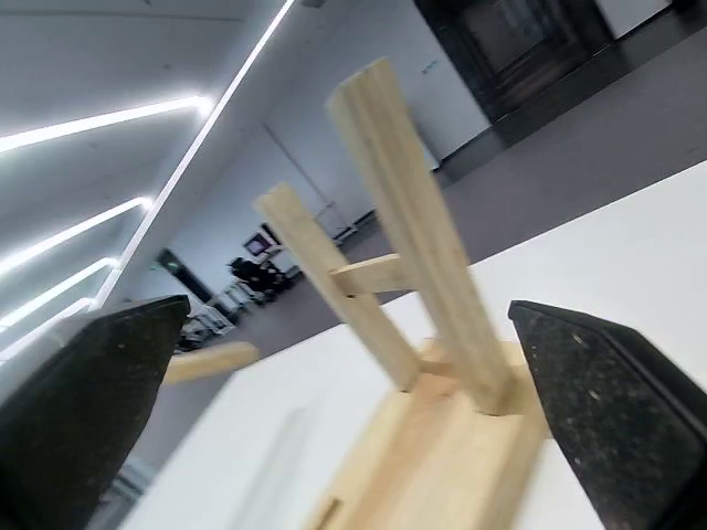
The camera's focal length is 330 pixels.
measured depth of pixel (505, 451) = 202 mm.
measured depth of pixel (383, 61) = 166 mm.
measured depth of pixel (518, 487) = 192 mm.
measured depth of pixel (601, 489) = 65 mm.
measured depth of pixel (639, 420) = 56 mm.
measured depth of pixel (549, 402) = 80 mm.
